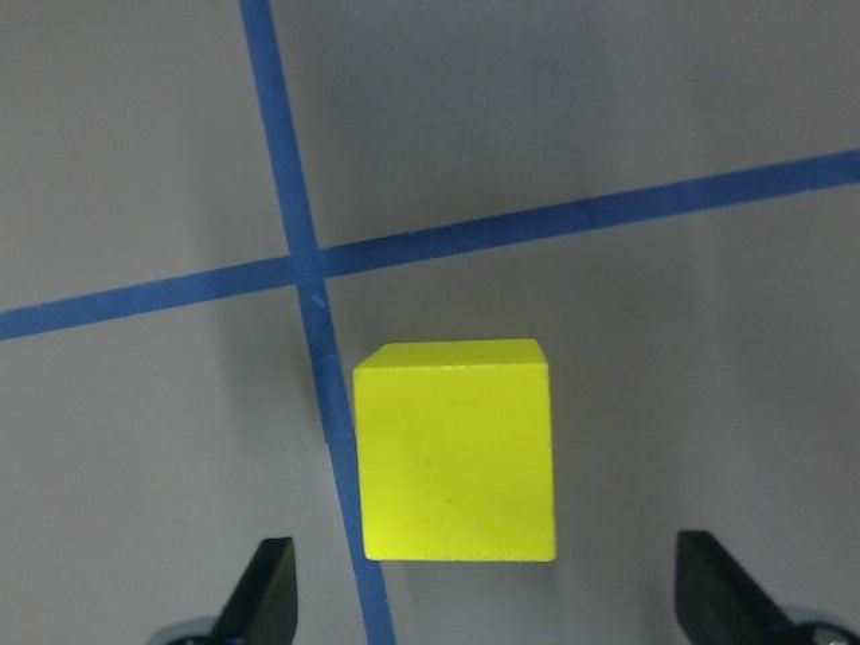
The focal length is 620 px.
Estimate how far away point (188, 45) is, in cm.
20.2
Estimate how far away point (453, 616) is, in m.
0.21
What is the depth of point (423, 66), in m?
0.20
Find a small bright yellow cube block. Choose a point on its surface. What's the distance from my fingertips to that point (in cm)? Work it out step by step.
Where the fingertips would meet: at (481, 548), depth ≈ 16.0 cm
Small bright yellow cube block: at (452, 415), depth ≈ 15.7 cm
Forward = object depth - fingertip depth = 15.7 - 16.0 = -0.3 cm
Right of the fingertips ≈ -0.8 cm
Down from the fingertips ≈ -3.5 cm
Distance = √(forward² + right² + down²) = √((-0.3)² + (-0.8)² + (-3.5)²) = 3.6 cm
